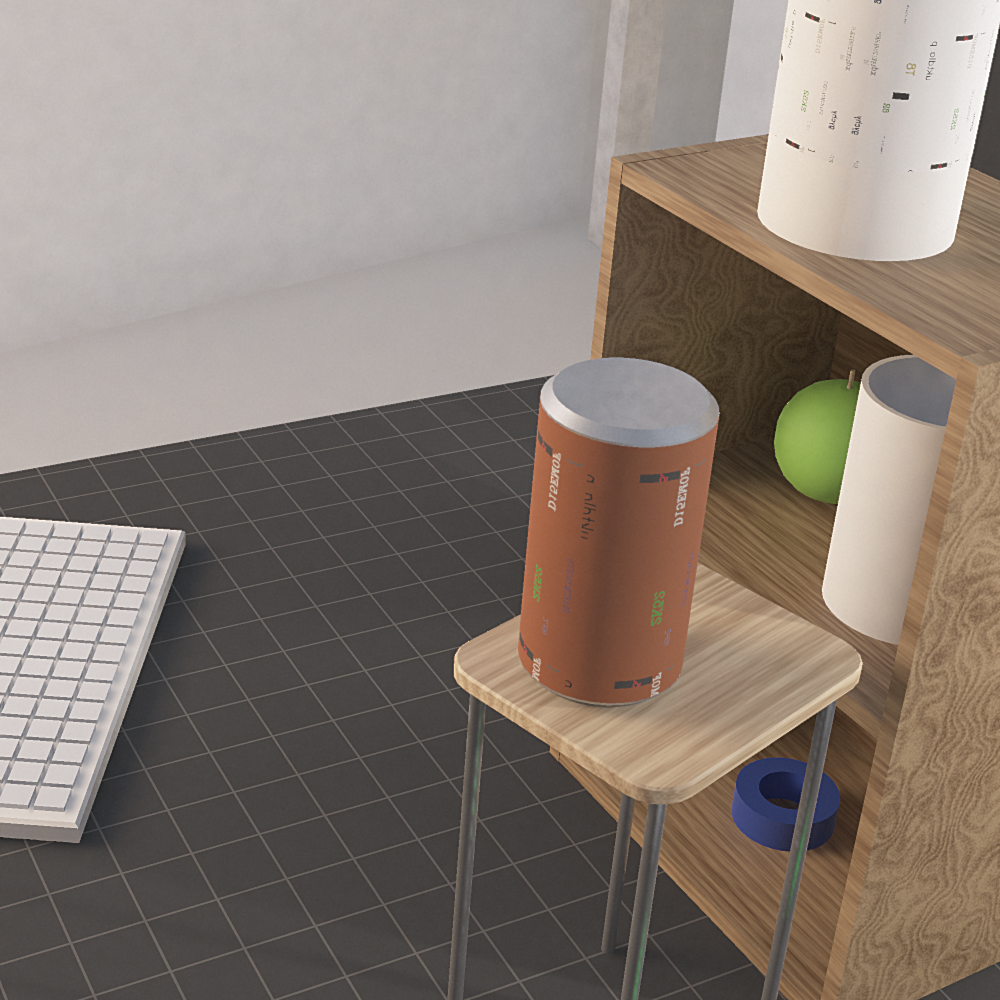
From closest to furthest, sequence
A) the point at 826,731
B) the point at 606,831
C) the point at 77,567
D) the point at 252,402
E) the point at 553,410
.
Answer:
1. the point at 553,410
2. the point at 826,731
3. the point at 606,831
4. the point at 77,567
5. the point at 252,402

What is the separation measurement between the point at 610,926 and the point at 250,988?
17.9 cm

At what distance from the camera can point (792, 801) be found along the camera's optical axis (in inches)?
39.38

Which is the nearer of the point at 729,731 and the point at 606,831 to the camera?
the point at 729,731

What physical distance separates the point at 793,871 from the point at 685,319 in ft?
0.96

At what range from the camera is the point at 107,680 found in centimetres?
104.1

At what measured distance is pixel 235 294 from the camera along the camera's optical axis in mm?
3840

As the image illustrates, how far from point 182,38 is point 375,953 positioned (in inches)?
113.65

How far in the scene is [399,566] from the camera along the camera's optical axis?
47.27 inches

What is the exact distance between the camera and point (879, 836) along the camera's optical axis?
0.80 m

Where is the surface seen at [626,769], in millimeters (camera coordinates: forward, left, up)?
(660, -47, -99)

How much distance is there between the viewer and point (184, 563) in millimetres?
1186

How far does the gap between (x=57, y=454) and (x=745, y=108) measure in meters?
1.38

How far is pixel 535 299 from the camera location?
12.947 ft

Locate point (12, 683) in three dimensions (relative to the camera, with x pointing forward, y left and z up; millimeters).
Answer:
(1037, 283, -106)

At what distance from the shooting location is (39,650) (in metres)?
1.06

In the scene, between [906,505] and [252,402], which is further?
[252,402]

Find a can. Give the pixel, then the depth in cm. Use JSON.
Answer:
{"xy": [615, 529], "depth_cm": 64.7}
